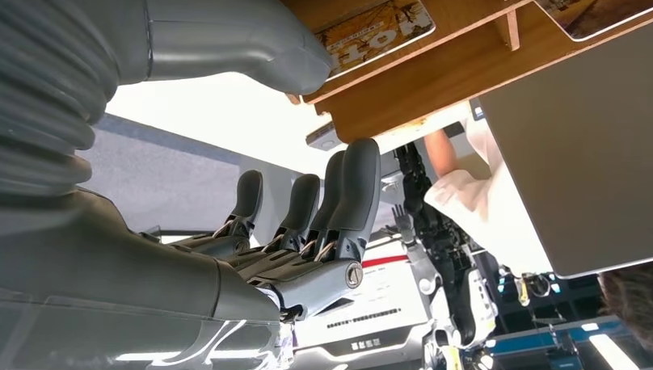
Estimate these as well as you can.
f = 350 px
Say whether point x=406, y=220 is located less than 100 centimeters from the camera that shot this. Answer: no
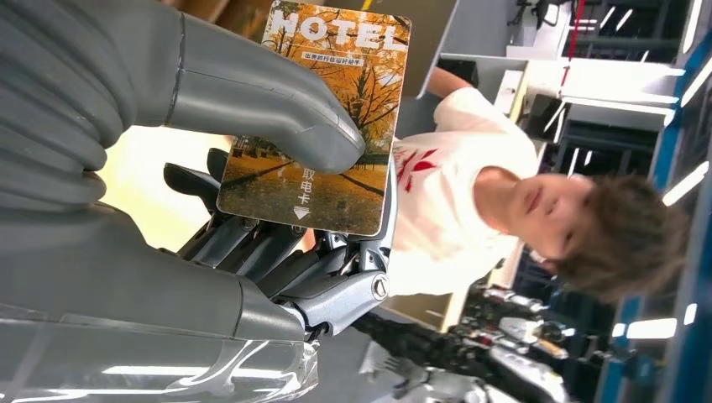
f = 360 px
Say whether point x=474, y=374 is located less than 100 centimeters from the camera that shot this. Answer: no
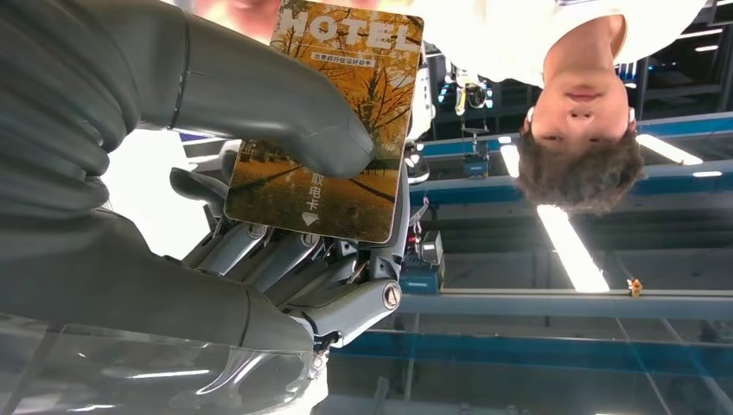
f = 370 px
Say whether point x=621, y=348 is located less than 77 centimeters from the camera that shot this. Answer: no
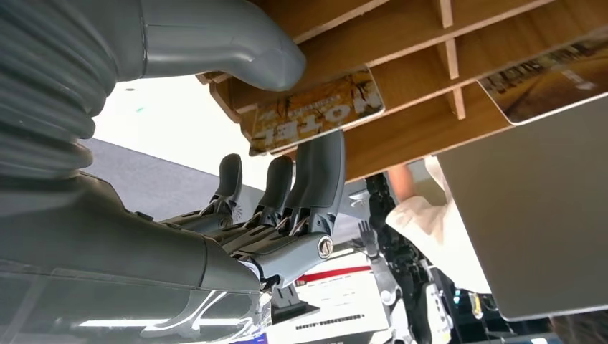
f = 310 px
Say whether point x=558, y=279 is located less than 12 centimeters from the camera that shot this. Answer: no
